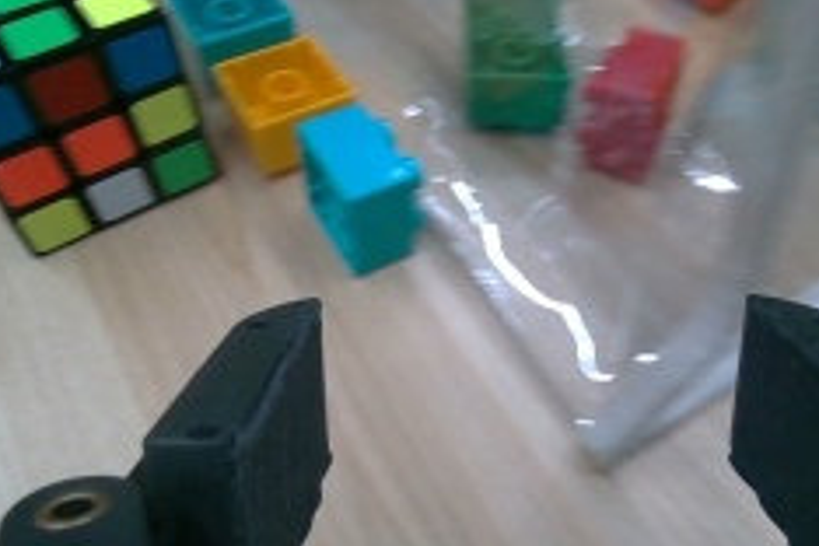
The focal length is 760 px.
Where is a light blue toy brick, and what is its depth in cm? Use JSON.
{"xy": [362, 180], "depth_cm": 19.0}
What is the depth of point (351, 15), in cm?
27.8
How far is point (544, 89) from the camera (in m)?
0.230
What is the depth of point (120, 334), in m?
0.196
